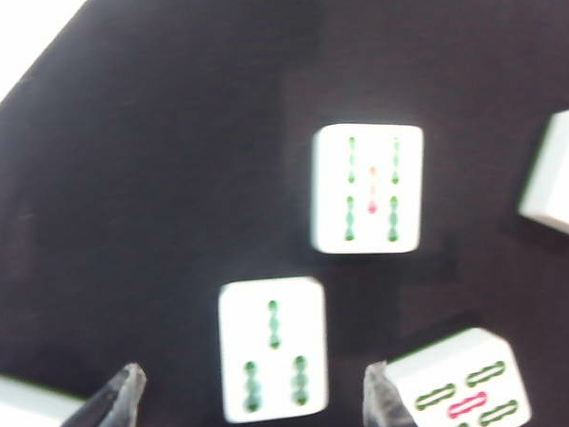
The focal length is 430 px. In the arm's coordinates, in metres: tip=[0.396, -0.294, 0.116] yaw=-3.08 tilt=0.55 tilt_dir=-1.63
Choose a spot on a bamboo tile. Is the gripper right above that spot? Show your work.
Bamboo tile: pixel (274, 348)
Where the gripper would land: (251, 336)
Offset right in the picture ≈ 0.007 m
Offset up in the picture ≈ -0.004 m
Picture right, in the arm's axes = (cos(yaw), sin(yaw)) = (cos(-3.08), sin(-3.08)) = (-0.998, -0.062)
Picture up, in the arm's axes = (-sin(yaw), cos(yaw)) = (0.062, -0.998)
Move = offset right × picture right + offset up × picture up = 0.007 × (-0.998, -0.062) + (-0.004) × (0.062, -0.998) = (-0.007, 0.004) m
Goal = tip + move = (0.396, -0.294) + (-0.007, 0.004) = (0.389, -0.290) m
Distance to move = √((-0.007)² + 0.004²) = 0.008 m
Lined up (within 0.02 m)? 0.008 < 0.02, so yes
